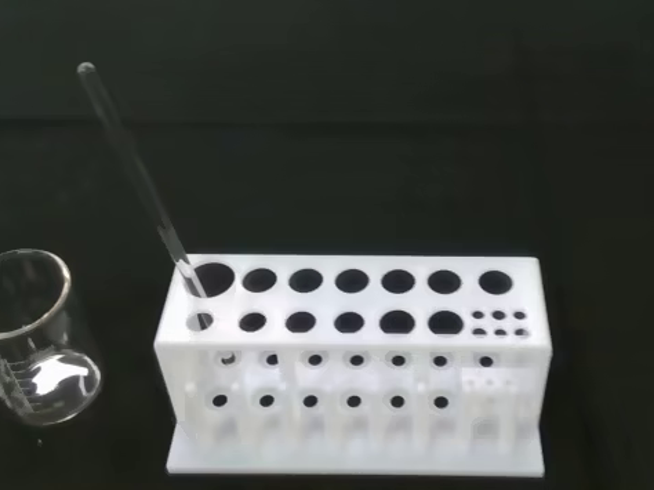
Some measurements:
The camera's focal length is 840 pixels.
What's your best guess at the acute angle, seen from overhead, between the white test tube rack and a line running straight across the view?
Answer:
4°
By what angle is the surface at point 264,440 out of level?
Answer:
4°
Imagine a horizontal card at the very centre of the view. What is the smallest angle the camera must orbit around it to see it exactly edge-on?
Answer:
47°
